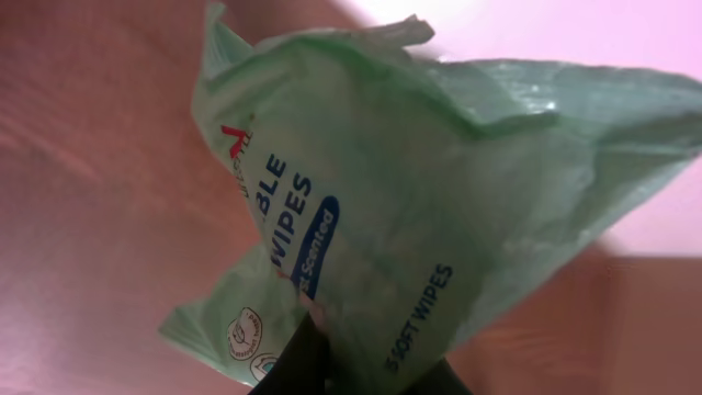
Question: In this photo, does the spot at pixel (394, 331) lie less than 100mm from the point the shot was taken from?
Options: No | Yes
Answer: Yes

Question: In this photo, does the spot at pixel (35, 269) lie less than 180mm from the point the shot was taken from?
Options: Yes | No
Answer: No

Question: In this photo, does the spot at pixel (579, 352) lie less than 340mm from the point the shot was taken from?
Options: Yes | No
Answer: No

Question: In this photo, does the spot at pixel (597, 309) lie less than 400mm from the point the shot was taken from?
Options: No | Yes
Answer: No

